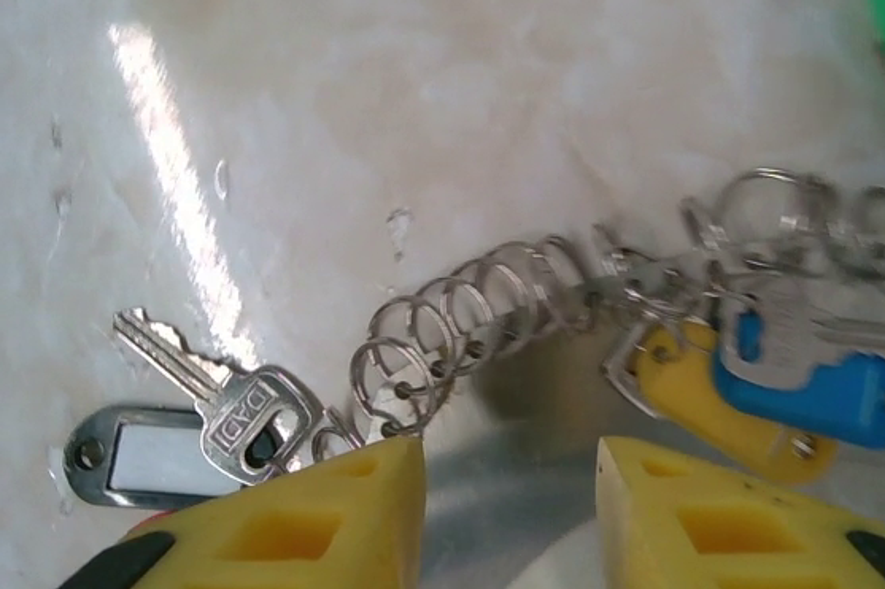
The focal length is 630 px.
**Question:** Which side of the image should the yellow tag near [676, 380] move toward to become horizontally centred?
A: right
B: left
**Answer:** B

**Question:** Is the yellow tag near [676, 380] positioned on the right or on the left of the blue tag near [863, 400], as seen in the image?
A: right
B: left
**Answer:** B

